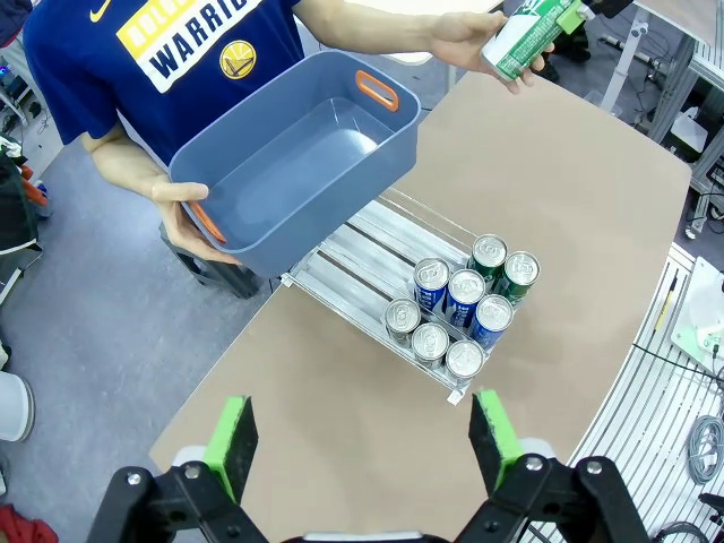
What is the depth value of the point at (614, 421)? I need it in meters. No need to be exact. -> 0.68 meters
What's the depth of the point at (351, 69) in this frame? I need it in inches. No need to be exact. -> 20 inches
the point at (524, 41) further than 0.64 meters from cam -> nope
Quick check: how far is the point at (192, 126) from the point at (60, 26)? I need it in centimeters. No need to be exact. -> 28 centimeters
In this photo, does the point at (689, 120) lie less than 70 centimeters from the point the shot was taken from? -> nope
